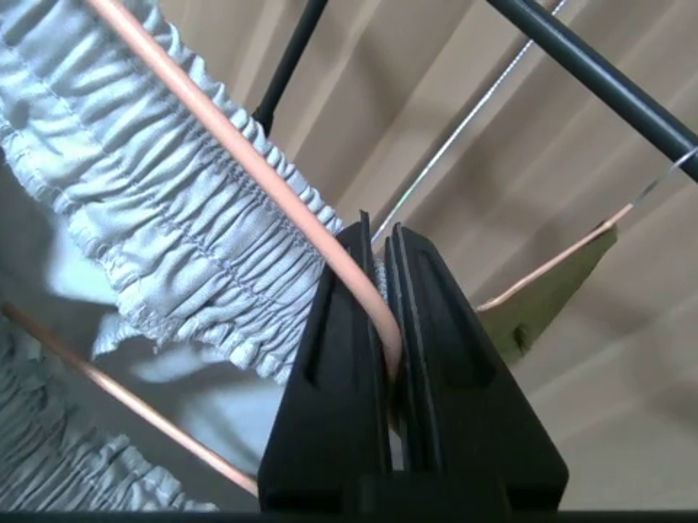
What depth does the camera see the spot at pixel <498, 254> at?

74.0 centimeters

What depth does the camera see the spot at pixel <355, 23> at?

74.4 centimeters

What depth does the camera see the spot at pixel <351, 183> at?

79.1 centimeters

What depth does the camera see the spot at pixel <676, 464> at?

72.3 centimeters

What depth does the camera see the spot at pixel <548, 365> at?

79.0 centimeters

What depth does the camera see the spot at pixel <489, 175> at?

68.7 centimeters

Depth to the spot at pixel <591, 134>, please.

59.6 centimeters

